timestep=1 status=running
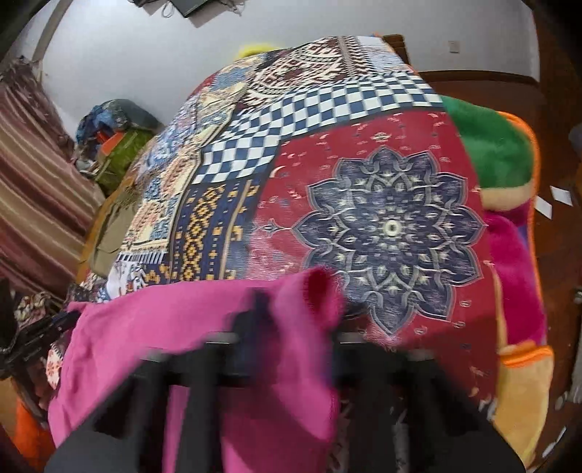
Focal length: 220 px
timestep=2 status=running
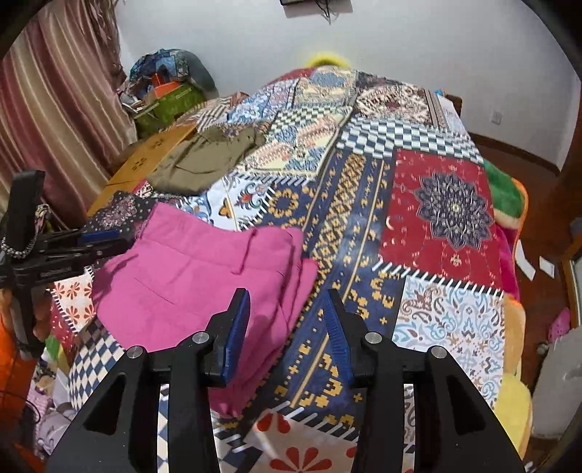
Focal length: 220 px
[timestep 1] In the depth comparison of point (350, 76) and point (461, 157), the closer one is point (461, 157).
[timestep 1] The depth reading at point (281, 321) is 97 mm.
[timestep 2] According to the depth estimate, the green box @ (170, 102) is 1199 mm from the camera.
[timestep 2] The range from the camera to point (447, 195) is 234 mm.
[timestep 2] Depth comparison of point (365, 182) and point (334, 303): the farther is point (365, 182).
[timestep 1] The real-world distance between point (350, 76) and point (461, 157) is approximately 196 mm.
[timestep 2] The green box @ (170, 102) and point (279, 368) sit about 1698 mm from each other.
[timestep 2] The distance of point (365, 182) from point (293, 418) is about 257 mm.
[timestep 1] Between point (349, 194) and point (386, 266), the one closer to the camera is point (386, 266).
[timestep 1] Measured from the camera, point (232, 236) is 174 mm away.
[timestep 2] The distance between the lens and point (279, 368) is 143 mm.
